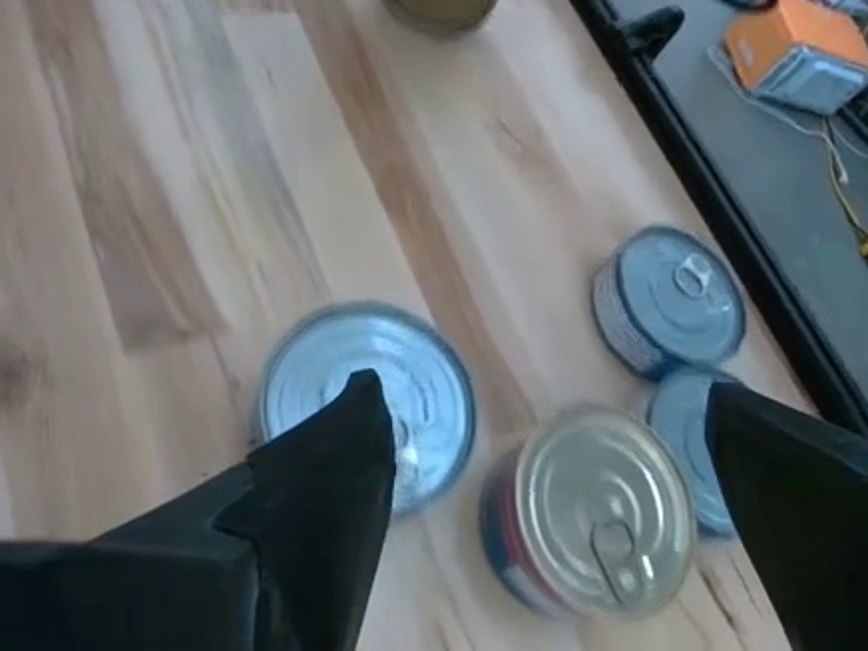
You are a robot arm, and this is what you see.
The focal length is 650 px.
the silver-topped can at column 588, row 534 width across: 8.9 cm
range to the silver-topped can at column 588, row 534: 25.4 cm
